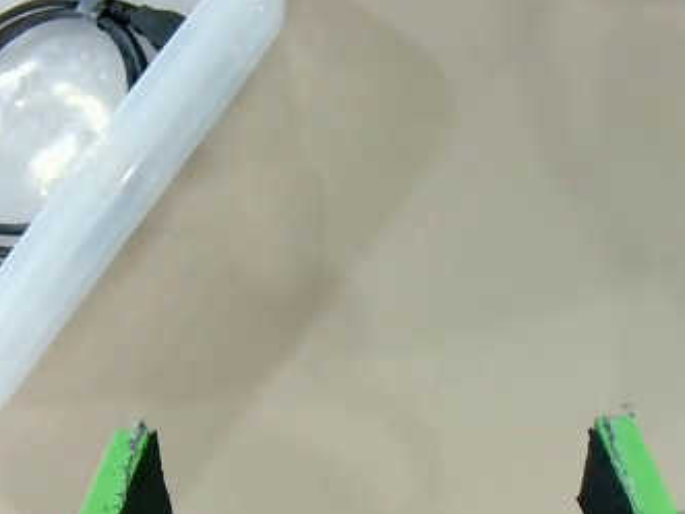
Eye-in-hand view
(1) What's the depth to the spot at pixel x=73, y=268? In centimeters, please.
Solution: The spot at pixel x=73, y=268 sits about 35.7 cm away.
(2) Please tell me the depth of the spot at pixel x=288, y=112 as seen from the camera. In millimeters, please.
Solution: Close to 409 mm.
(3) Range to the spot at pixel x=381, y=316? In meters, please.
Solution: 0.386 m or so.
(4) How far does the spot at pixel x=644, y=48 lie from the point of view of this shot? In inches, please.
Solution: I'd say 15.6 in.
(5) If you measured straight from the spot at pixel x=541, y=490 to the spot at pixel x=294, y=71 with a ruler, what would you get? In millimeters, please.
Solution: Around 263 mm.
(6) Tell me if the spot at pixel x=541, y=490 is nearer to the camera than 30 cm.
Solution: No
